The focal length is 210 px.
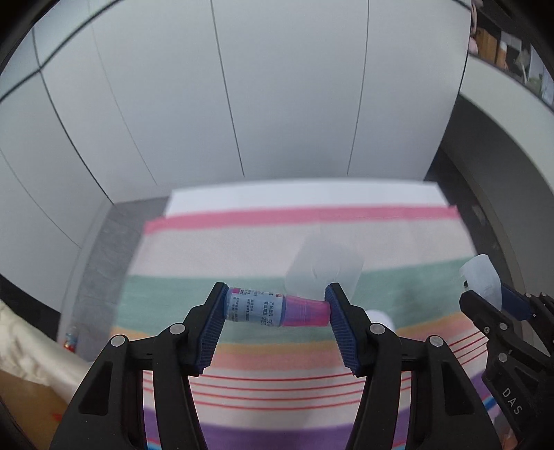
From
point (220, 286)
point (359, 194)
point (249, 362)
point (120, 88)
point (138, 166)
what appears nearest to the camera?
point (220, 286)

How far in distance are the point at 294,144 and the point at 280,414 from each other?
0.829 meters

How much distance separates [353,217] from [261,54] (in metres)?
0.586

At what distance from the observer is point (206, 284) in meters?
0.265

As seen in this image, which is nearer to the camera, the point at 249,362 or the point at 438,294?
the point at 249,362

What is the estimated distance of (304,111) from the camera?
2.173 feet

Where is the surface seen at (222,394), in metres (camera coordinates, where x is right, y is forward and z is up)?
(-0.059, 0.185, -0.181)

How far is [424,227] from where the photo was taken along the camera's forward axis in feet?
0.958

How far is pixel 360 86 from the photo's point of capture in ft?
1.829

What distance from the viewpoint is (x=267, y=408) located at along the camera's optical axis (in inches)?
6.89

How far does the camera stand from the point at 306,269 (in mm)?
242

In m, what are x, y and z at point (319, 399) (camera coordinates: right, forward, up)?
(0.048, 0.178, -0.180)

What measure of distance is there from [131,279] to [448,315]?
1.549ft

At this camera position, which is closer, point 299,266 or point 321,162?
point 299,266

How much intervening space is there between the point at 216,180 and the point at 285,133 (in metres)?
0.395

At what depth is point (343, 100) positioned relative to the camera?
614 mm

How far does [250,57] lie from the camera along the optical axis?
19.46 inches

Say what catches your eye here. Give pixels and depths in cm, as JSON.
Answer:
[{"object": "small bottle", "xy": [273, 308], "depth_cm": 10.6}, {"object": "striped cloth", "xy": [242, 350], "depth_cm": 21.6}, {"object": "round white tin", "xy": [381, 317], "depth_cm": 21.1}, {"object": "frosted square lidded box", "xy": [323, 266], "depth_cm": 24.2}]
